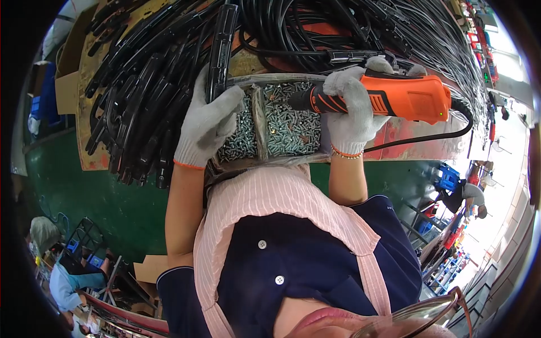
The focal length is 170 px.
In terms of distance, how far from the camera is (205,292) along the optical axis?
0.468 ft

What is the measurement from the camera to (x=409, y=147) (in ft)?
1.677

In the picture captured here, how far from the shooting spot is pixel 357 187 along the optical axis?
11.78 inches

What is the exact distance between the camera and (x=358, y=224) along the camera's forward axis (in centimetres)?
22.2

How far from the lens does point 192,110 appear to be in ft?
0.709

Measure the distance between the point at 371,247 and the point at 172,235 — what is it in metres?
0.306

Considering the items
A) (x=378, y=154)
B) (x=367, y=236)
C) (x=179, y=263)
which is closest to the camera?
(x=367, y=236)

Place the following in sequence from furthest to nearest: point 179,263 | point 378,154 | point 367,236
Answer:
point 378,154 > point 179,263 > point 367,236

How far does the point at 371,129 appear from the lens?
0.185 m

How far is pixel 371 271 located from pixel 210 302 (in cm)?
18.2

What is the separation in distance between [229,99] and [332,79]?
132mm

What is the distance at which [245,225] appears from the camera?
0.658 feet

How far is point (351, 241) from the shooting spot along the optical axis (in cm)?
18.4

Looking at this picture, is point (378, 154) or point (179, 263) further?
point (378, 154)

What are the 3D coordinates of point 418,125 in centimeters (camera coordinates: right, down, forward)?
(53.1, -15.6, 48.5)

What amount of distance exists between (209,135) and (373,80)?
0.216 metres

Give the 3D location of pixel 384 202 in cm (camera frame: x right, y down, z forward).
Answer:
(21.5, 7.3, 30.0)

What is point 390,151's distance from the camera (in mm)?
482

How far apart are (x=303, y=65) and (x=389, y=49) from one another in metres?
0.340

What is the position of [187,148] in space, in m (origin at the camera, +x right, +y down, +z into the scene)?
(-0.129, -0.027, 0.221)

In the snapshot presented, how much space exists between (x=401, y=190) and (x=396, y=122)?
1746 millimetres
